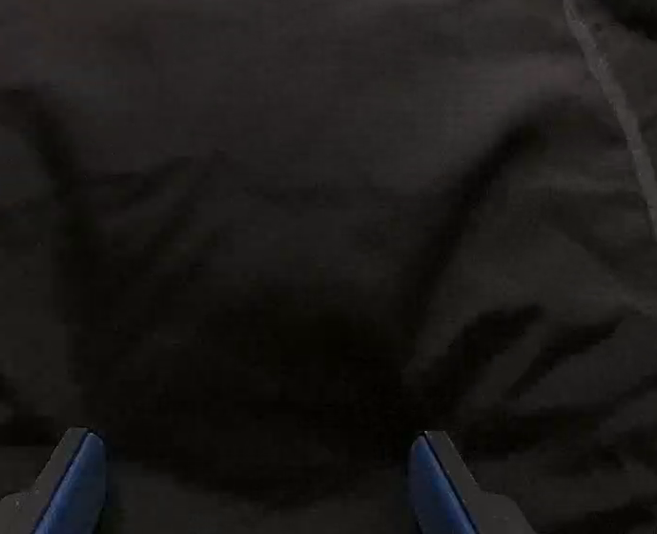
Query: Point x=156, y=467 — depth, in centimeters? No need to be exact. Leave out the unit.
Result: 13
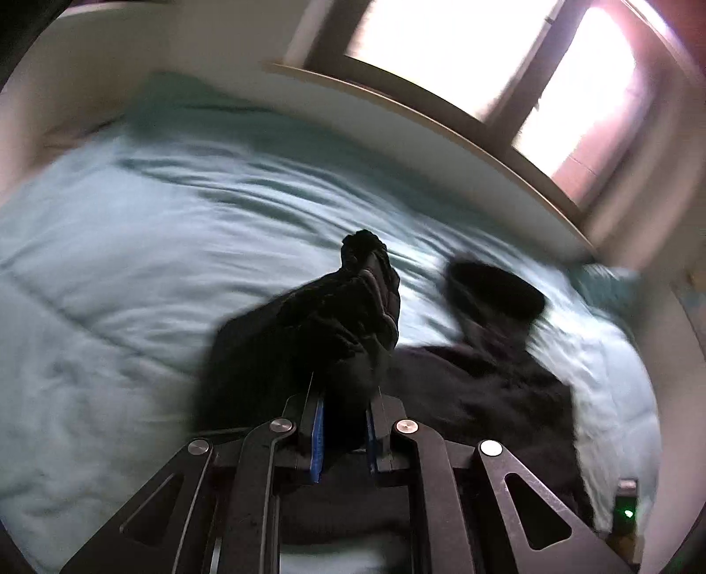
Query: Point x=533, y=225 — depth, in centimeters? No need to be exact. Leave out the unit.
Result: 70
